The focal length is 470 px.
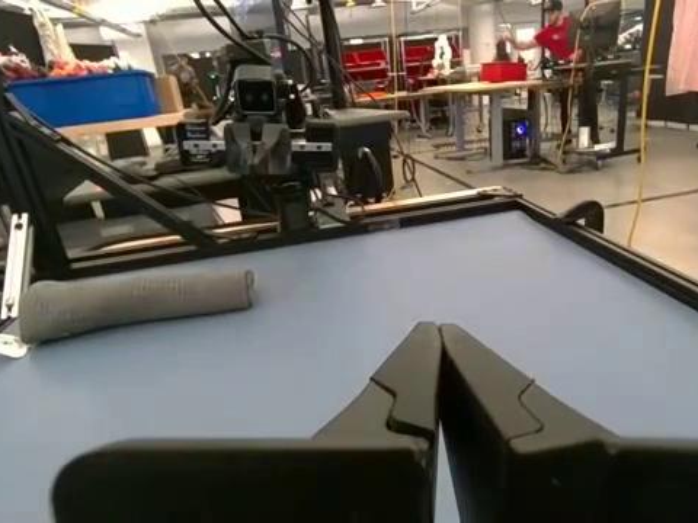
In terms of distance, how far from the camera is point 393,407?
0.065 meters

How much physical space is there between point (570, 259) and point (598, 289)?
9.2 centimetres

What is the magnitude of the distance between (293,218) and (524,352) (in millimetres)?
445

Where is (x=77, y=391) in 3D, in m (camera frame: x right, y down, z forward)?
(-0.238, 0.115, 0.433)

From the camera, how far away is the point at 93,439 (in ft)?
1.194

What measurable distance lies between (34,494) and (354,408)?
1.148ft

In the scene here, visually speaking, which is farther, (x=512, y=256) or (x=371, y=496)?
(x=512, y=256)

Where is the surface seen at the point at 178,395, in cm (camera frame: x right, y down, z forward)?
(-14.1, 11.2, 40.3)

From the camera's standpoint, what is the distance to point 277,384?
397 millimetres

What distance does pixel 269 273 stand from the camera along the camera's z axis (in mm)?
651

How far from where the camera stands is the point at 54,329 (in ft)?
1.727

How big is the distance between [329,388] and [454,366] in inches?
12.29

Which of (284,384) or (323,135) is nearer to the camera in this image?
(284,384)

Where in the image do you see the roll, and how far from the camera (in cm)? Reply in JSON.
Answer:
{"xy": [131, 302], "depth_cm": 53.4}

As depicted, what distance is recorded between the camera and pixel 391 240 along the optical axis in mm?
721

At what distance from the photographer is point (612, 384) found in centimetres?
33.0

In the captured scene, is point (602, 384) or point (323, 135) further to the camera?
point (323, 135)

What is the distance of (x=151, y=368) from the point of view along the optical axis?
45.5 cm
